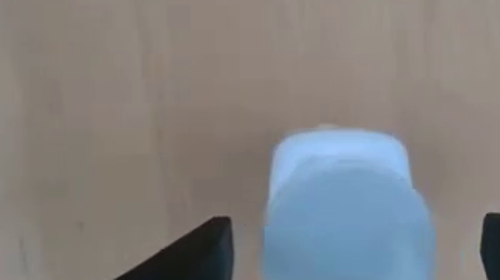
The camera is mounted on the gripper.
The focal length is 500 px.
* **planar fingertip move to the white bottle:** 3 mm to the left, then 4 mm up
